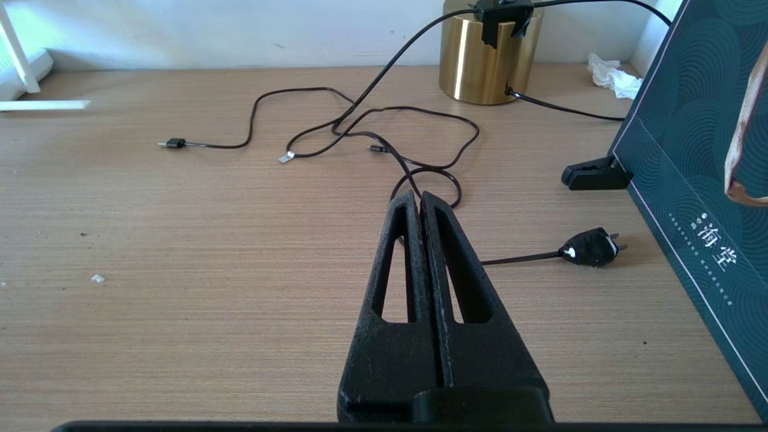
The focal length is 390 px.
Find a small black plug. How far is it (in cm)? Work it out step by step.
Position in the image: (590, 249)
Endpoints: (584, 232), (601, 266)
Size in the image = √((601 − 584)² + (266 − 232)²) = 38 px
True size ≈ 3.2 cm
Distance = focal length × true size / size in the image = 390 × 3.2 / 38 = 32.8 cm
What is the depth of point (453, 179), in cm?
40.3
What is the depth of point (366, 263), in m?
0.341
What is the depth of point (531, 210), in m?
0.383
